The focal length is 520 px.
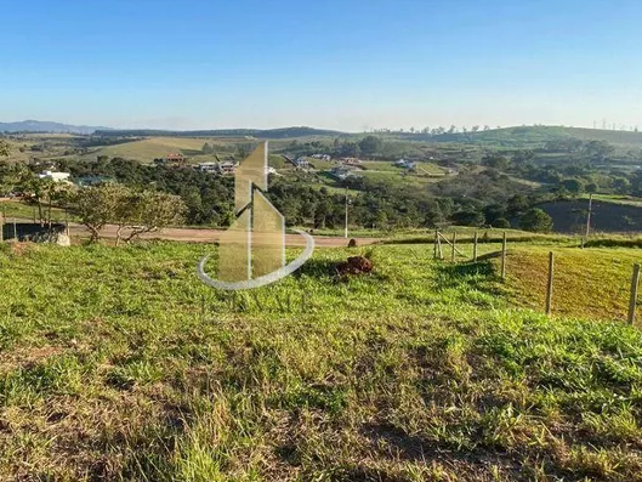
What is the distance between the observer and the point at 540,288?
38.5ft

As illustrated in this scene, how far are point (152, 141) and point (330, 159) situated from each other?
2609 centimetres

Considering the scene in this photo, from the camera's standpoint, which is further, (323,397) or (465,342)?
(465,342)

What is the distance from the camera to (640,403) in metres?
3.23

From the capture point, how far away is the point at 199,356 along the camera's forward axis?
374 cm

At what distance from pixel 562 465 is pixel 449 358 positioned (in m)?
1.29

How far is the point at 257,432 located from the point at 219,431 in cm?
20

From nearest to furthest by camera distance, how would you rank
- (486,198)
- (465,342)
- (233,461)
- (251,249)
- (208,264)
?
(233,461) < (465,342) < (251,249) < (208,264) < (486,198)

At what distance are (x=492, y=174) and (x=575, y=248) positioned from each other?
65.2 meters

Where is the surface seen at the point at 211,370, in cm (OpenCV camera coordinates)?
(-74, 85, 342)

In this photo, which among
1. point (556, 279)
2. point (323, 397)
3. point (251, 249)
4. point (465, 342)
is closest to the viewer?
point (323, 397)

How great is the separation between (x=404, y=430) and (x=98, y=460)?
58.0 inches

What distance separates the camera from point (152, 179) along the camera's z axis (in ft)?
102

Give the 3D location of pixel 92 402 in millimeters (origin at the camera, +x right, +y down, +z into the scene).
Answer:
(-1284, 904, 2802)

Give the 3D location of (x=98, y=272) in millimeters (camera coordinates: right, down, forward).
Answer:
(-3644, 528, 8042)

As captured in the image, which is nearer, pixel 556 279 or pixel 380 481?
pixel 380 481

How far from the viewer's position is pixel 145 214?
564 inches

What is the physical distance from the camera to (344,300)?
24.0 feet

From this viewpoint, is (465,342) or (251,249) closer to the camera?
(465,342)

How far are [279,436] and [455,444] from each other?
2.64 feet

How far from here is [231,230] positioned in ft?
18.7

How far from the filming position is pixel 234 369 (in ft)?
11.3

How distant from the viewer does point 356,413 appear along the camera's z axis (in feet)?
9.56
